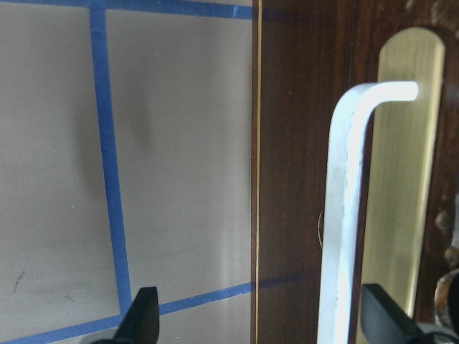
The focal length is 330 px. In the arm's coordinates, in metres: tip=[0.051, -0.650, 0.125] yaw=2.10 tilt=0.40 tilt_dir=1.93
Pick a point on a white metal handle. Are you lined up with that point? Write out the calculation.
White metal handle: pixel (356, 105)
Where the gripper would land: (188, 217)
Gap right in the image ≈ 0.025 m
Gap up in the image ≈ 0.087 m
Image right, in the arm's axes = (cos(yaw), sin(yaw)) = (cos(2.10), sin(2.10)) = (-0.505, 0.863)
Image up, in the arm's axes = (-sin(yaw), cos(yaw)) = (-0.863, -0.505)
Move = gap right × image right + gap up × image up = 0.025 × (-0.505, 0.863) + 0.087 × (-0.863, -0.505) = (-0.088, -0.022) m
Goal = tip + move = (0.051, -0.650) + (-0.088, -0.022) = (-0.037, -0.672) m
Length of the move = √((-0.088)² + (-0.022)²) = 0.091 m
Lined up (within 0.02 m)? 0.091 ≥ 0.02, so no
